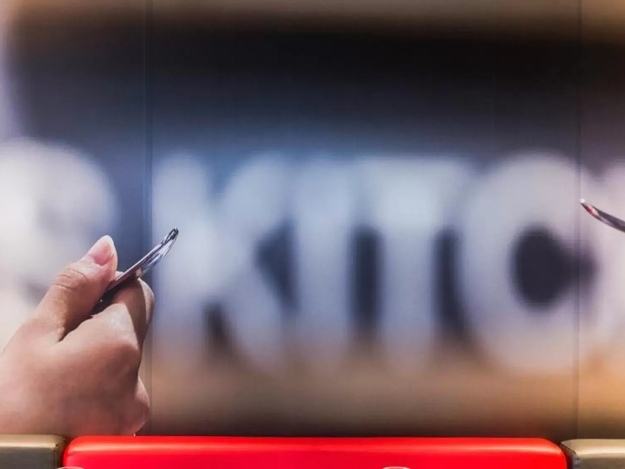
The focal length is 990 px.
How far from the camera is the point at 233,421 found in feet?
9.80

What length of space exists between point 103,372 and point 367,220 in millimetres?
904

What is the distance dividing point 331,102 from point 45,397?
3.98 ft

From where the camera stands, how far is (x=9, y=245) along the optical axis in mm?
2999

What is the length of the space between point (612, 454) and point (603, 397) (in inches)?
10.4

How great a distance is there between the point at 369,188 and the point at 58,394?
110cm

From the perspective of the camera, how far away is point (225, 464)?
274 centimetres

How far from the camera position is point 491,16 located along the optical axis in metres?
2.99

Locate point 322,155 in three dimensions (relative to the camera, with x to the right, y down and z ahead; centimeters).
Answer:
(3, -24, 299)

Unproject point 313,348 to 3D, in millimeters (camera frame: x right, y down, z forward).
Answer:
(3, 341, 2980)

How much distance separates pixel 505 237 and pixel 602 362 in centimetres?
48

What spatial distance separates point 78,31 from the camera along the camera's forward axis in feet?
9.87

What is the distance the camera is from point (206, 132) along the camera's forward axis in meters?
2.99

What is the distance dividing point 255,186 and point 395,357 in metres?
0.66

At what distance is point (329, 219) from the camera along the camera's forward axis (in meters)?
2.97

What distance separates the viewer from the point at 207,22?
9.86 feet

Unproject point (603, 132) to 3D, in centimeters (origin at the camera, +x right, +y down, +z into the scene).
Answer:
(88, -31, 298)

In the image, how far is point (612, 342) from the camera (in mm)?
2973
